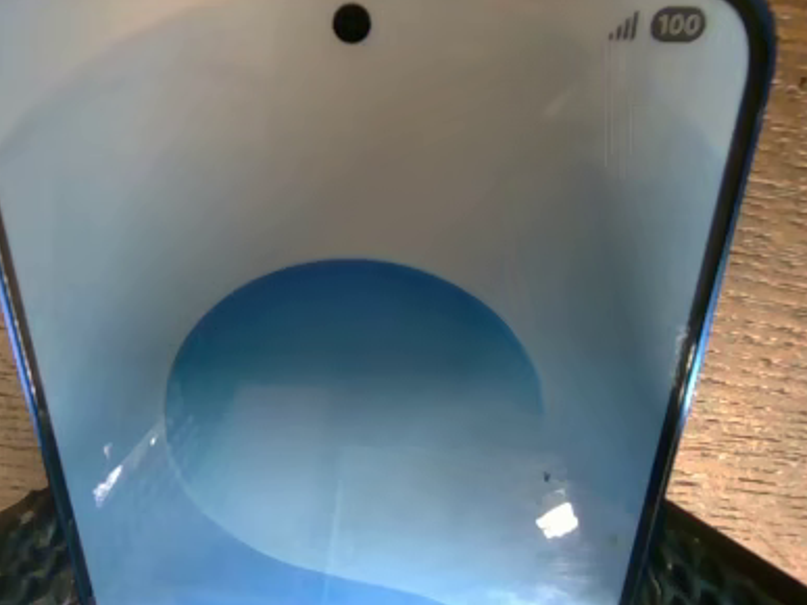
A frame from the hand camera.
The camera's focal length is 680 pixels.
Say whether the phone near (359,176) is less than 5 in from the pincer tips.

yes

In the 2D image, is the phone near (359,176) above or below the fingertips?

above

